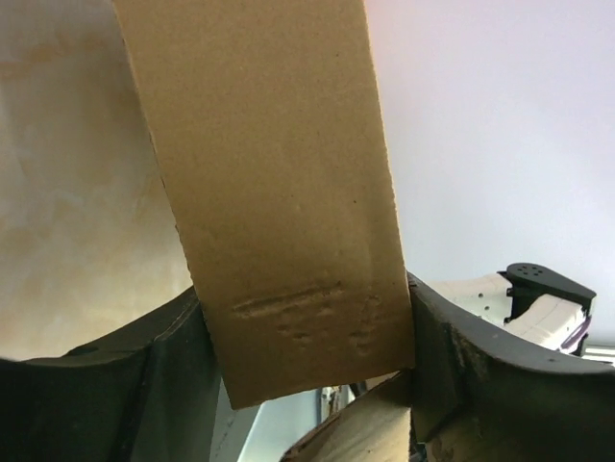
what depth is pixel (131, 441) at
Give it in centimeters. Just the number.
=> 6.9
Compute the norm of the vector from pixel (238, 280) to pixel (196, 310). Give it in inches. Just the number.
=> 0.6
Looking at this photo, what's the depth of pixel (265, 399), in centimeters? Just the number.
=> 11.1
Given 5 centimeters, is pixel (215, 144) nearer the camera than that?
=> no
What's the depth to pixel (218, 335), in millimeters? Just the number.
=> 106
